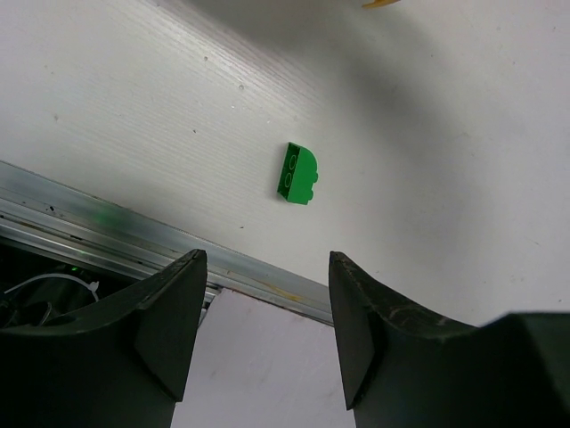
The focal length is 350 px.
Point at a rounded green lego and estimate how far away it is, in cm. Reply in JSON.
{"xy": [298, 173], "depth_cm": 29.0}
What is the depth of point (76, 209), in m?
0.283
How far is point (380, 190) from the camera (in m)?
0.355
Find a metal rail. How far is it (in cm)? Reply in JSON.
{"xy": [108, 224], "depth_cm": 29.4}
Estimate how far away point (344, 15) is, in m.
0.288
